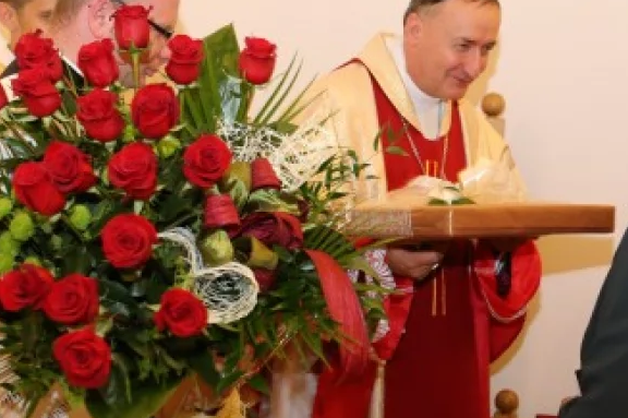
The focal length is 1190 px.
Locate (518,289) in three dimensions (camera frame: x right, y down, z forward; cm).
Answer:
(68, 27, 394)

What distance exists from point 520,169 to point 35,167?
305 centimetres

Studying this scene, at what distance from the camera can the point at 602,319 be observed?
245 cm

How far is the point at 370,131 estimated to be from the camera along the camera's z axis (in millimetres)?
3993

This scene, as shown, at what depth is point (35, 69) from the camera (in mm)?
2129

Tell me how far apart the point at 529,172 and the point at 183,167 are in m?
2.85

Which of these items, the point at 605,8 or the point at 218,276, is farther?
the point at 605,8

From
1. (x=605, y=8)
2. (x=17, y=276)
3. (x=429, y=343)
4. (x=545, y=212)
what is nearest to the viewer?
(x=17, y=276)

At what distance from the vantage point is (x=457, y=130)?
14.0 feet

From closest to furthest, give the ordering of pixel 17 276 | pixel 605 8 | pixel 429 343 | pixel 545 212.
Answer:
pixel 17 276 < pixel 545 212 < pixel 429 343 < pixel 605 8

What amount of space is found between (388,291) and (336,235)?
194 millimetres

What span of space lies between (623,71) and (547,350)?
113 cm

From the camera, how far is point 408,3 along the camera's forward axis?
16.0 ft

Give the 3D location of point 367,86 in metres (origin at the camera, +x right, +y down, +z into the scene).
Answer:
(0.18, -0.42, 4.07)

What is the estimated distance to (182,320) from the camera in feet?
6.53

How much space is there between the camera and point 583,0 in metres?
4.65

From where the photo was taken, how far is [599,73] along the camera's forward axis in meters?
4.62

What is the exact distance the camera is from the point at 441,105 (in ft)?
13.8

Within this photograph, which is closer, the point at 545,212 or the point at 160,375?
the point at 160,375

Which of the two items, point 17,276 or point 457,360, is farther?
point 457,360

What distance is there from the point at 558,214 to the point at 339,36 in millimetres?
2111

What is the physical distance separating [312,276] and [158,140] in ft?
1.25

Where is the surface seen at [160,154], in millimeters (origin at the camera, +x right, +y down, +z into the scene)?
(-278, -99, 2166)
